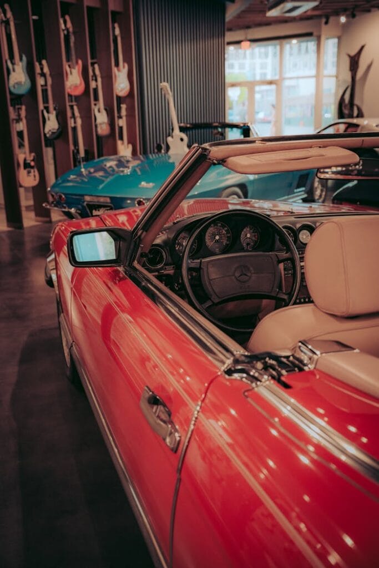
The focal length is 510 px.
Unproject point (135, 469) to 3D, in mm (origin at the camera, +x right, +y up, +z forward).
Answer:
(-147, -503, 1392)

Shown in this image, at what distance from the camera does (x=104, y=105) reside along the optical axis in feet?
29.7

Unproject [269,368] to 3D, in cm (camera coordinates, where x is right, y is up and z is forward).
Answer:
(17, -18, 108)

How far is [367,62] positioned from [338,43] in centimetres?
168

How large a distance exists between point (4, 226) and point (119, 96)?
335 cm

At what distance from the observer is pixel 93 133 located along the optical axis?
28.8 feet

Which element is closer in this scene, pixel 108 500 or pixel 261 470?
pixel 261 470

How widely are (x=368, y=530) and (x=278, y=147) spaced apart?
1038 mm

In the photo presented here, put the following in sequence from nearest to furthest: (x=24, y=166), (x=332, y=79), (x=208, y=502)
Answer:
(x=208, y=502), (x=24, y=166), (x=332, y=79)

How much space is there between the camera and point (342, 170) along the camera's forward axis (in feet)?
18.4

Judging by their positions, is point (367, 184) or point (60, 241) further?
point (367, 184)

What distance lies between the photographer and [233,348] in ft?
3.87

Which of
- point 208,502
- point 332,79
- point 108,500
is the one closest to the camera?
point 208,502

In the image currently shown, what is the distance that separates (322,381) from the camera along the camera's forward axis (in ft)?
3.39

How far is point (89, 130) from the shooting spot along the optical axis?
884 centimetres

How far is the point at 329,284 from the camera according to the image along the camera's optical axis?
1354 mm

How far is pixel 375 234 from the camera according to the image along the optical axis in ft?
4.54

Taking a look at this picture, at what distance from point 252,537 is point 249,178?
5.08 metres

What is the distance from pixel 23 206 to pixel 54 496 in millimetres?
8464

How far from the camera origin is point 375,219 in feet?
4.64

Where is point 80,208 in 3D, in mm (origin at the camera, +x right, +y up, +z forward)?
(-1135, 790, 5355)

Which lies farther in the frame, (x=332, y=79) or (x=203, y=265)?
(x=332, y=79)

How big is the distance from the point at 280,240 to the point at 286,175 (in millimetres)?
3894
